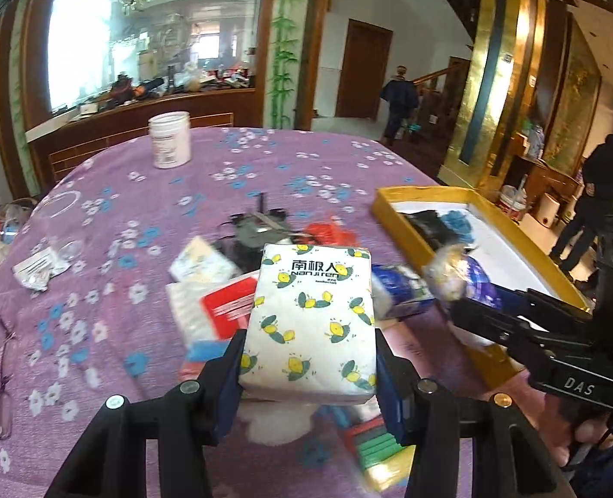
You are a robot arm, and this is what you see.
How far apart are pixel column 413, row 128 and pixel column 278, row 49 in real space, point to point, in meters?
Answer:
Approx. 2.597 m
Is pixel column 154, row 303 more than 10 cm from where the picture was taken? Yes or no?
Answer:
Yes
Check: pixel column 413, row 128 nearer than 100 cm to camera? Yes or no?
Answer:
No
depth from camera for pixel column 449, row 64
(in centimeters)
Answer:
Approx. 361.8 cm
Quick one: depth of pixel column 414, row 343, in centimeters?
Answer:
Approx. 22.3 cm
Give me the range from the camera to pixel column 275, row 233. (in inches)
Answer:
Approx. 9.8 in
